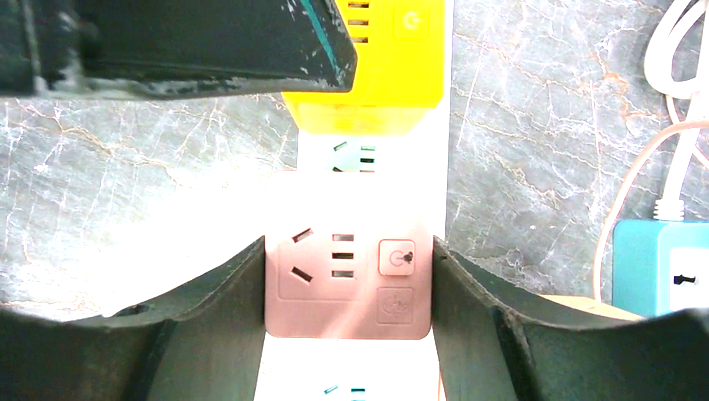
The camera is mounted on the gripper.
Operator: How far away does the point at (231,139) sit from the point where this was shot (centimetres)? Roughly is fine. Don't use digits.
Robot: twenty-one centimetres
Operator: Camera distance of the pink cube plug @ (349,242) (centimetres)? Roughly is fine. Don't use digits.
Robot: thirteen centimetres
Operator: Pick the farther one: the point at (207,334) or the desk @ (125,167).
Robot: the desk @ (125,167)
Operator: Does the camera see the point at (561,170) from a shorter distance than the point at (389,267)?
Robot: no
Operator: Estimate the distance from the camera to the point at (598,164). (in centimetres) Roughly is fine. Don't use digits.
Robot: twenty-two centimetres
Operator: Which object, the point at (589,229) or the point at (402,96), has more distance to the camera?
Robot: the point at (589,229)
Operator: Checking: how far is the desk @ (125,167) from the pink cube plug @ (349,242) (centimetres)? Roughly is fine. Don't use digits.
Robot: sixteen centimetres
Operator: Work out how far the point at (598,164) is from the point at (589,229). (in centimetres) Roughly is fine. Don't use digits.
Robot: four centimetres
